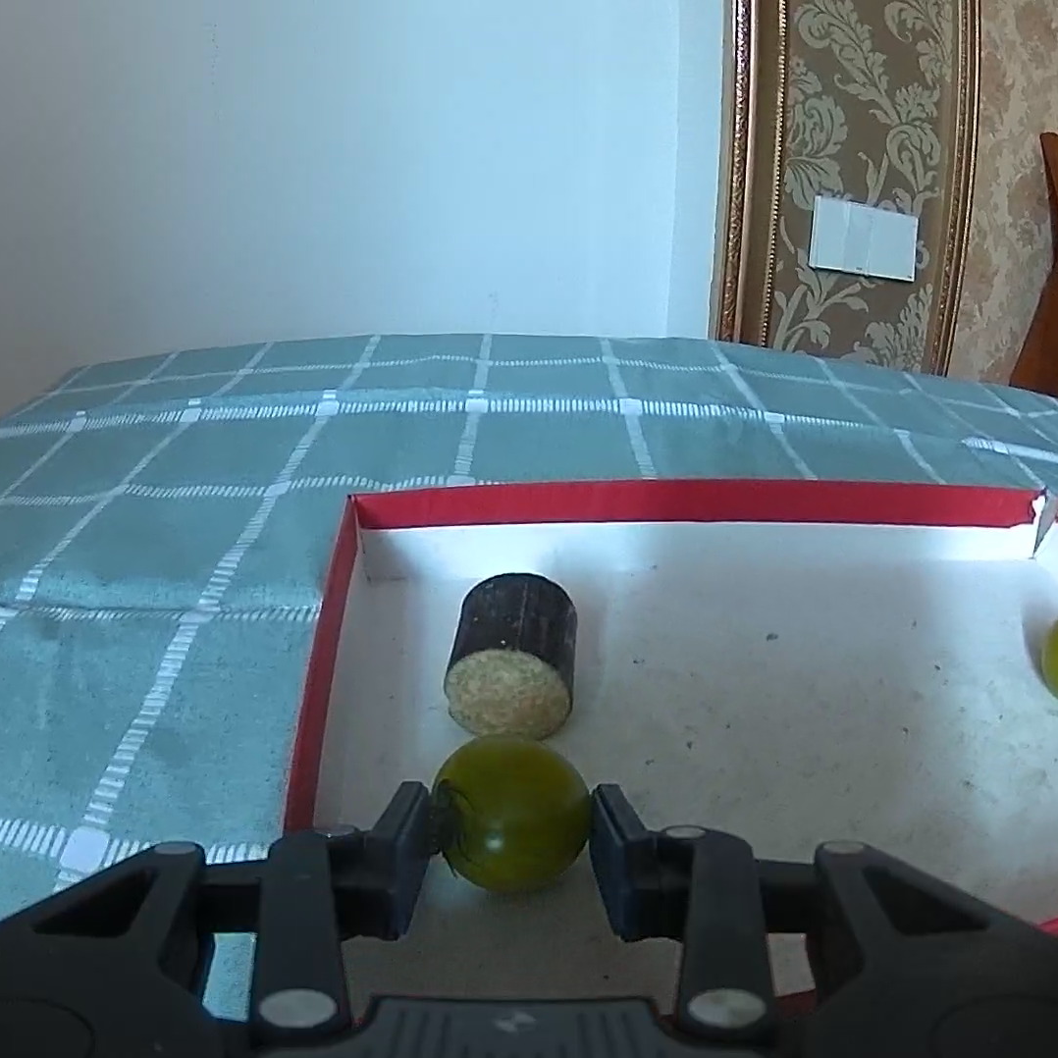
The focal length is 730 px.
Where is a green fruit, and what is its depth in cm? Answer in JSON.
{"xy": [508, 799], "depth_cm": 13.6}
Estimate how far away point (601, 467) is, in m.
0.35
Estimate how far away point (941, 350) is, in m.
0.84
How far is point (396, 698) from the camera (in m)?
0.21
